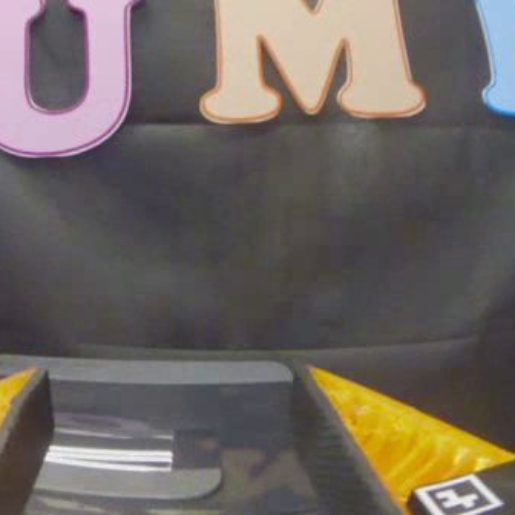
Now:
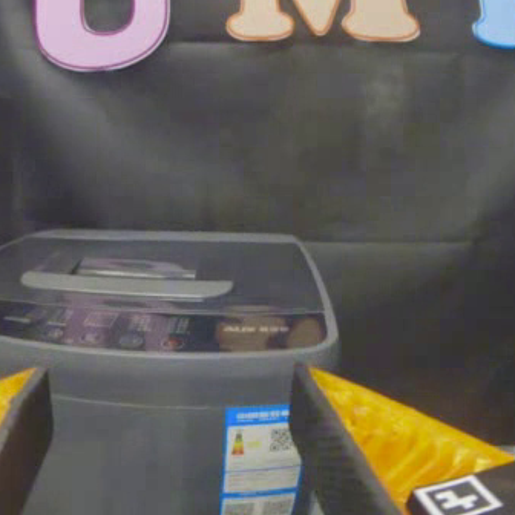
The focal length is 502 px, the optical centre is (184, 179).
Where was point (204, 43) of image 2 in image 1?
[173, 125]
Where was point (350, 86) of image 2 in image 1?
[344, 171]
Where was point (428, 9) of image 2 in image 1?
[434, 75]
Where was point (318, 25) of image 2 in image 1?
[308, 101]
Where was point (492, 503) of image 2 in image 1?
on the gripper
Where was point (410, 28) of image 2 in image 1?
[414, 100]
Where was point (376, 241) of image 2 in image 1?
[373, 346]
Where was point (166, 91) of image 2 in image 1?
[128, 181]
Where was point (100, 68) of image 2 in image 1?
[50, 154]
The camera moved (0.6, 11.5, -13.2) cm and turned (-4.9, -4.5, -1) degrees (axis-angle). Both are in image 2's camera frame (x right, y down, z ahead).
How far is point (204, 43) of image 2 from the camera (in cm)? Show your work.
Same point in image 1: (173, 125)
Lens distortion: too large to triangulate
Depth by eye ≈ 83.7 cm
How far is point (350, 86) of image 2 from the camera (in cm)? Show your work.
Same point in image 1: (344, 171)
Lens distortion: too large to triangulate
Depth by eye ≈ 80.9 cm
